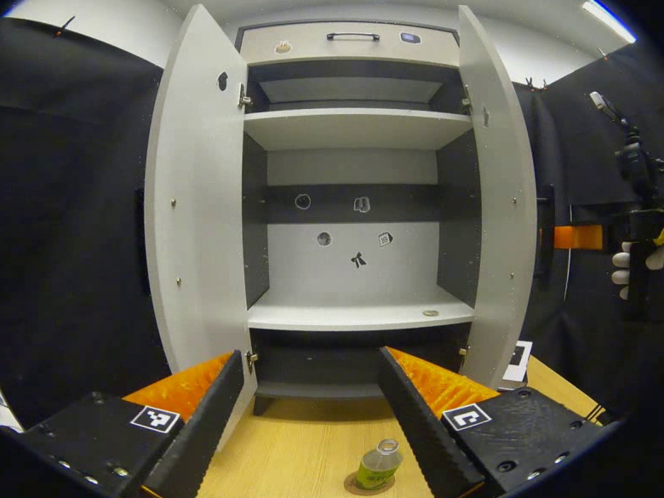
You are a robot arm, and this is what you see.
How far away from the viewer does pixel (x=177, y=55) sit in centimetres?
19.5 centimetres from the camera.

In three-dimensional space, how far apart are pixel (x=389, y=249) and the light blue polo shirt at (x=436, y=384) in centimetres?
I don't see a light blue polo shirt.

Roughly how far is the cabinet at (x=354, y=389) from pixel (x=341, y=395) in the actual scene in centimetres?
Estimated: 3.7 centimetres.

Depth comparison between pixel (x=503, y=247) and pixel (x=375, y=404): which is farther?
Pixel (x=375, y=404) is farther.

